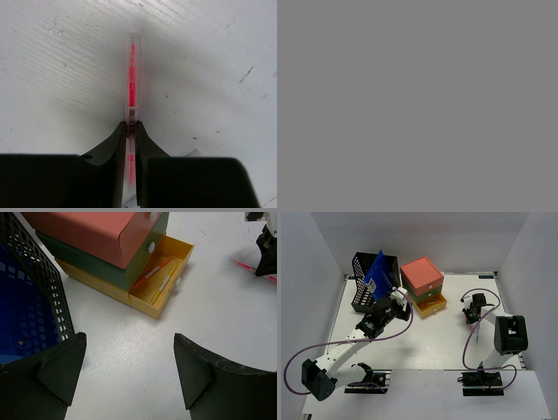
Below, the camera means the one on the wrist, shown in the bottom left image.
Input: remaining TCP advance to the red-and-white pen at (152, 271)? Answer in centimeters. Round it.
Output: 29
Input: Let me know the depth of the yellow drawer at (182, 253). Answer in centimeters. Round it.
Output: 43
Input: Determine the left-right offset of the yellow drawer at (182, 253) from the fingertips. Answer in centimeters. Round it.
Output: 12 to the right
